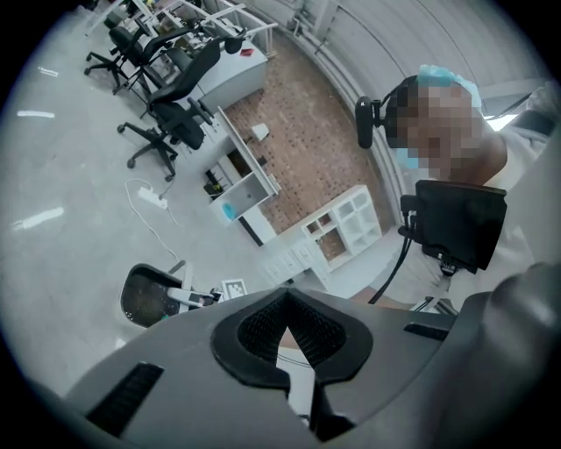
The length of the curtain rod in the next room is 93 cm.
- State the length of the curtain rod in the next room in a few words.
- 93 cm
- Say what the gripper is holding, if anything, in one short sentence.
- The gripper doesn't appear to be holding anything.
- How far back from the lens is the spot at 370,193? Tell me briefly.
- 2.04 m from the camera.
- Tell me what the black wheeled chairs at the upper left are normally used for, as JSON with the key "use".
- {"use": "sitting at a desk"}
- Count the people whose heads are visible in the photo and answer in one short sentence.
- There is one person whose head is visible.
